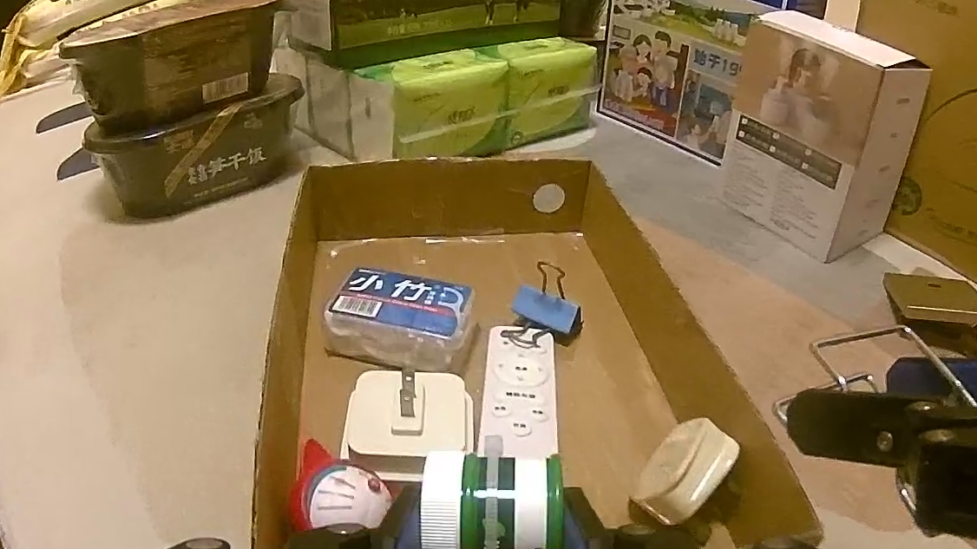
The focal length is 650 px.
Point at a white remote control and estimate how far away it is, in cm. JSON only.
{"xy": [519, 386], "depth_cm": 34.9}
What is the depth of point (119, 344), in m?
0.383
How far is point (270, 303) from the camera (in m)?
0.425
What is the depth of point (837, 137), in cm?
45.4
